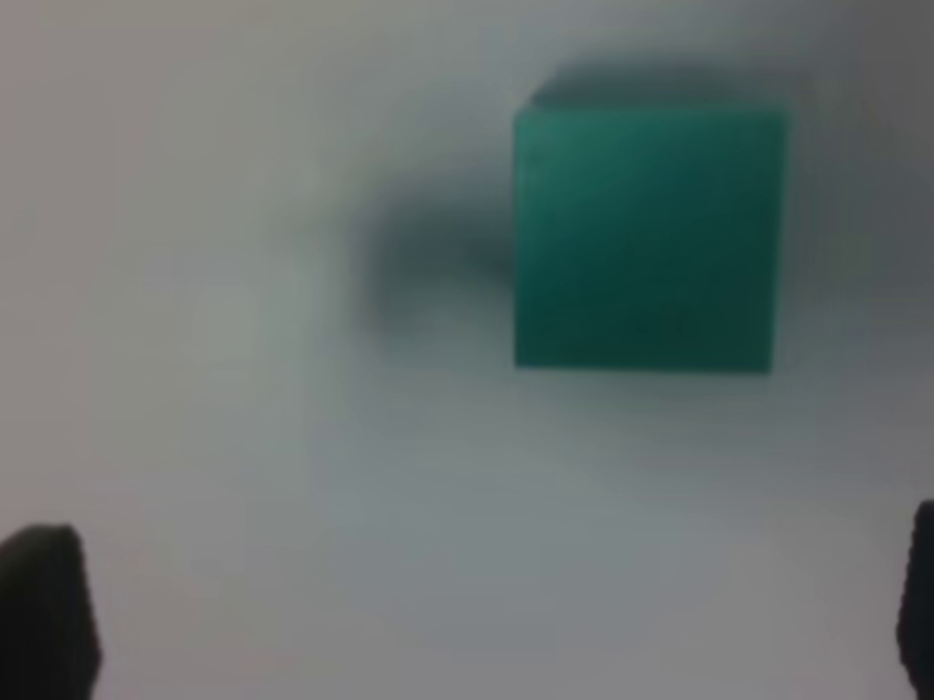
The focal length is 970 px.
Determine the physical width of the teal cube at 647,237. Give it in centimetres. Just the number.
4.0
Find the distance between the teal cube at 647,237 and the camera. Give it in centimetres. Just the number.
15.2
